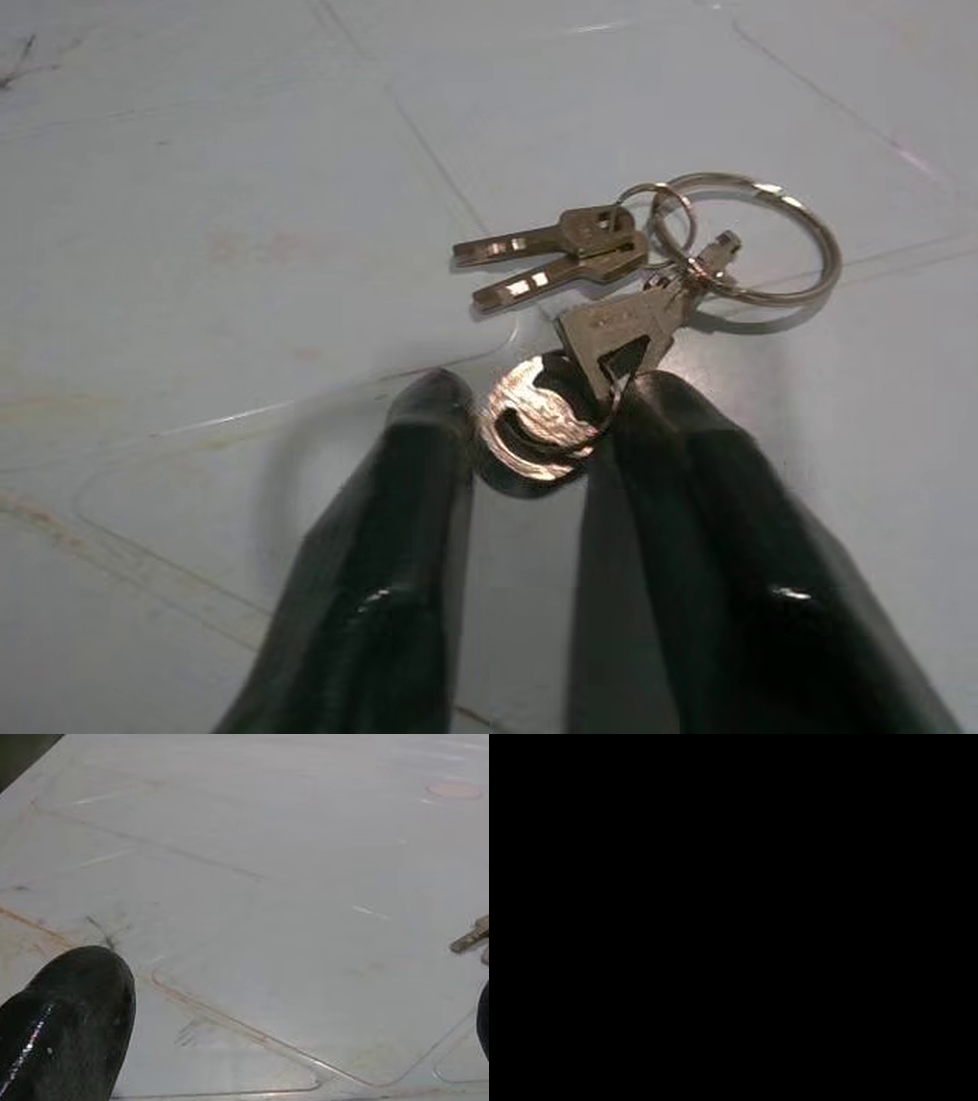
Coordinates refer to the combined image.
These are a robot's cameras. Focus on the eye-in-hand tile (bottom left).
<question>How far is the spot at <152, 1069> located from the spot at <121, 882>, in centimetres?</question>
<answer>15.3 centimetres.</answer>
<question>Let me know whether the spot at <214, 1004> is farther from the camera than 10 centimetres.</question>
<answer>Yep.</answer>
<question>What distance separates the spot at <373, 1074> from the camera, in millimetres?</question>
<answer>185 millimetres.</answer>
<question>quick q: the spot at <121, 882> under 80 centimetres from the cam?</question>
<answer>Yep.</answer>
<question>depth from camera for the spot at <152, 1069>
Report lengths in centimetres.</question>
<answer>18.6 centimetres.</answer>
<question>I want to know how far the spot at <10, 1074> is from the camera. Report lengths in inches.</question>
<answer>2.6 inches.</answer>
